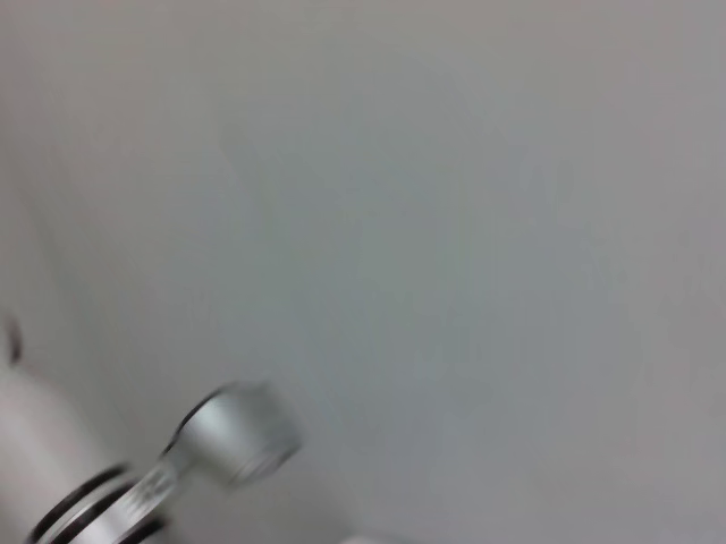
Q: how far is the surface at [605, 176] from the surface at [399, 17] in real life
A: ~17.4 centimeters
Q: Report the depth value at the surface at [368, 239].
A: Approximately 58.3 centimeters.
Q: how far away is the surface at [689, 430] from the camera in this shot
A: It's roughly 46.2 centimeters from the lens.
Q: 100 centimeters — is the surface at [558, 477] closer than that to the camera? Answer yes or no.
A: yes
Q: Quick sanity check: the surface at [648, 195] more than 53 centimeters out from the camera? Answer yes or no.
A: no
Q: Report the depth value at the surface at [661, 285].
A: I'd estimate 43.7 centimeters.
